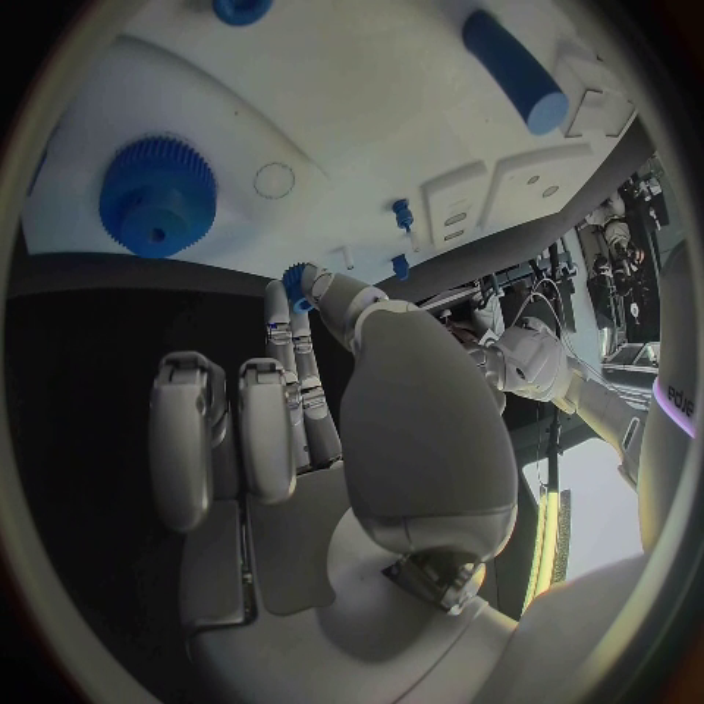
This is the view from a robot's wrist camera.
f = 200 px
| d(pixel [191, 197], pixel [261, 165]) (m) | 0.04 |
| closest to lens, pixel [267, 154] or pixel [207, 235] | pixel [267, 154] |
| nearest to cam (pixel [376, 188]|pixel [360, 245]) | pixel [376, 188] |
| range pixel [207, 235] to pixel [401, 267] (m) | 0.22 |
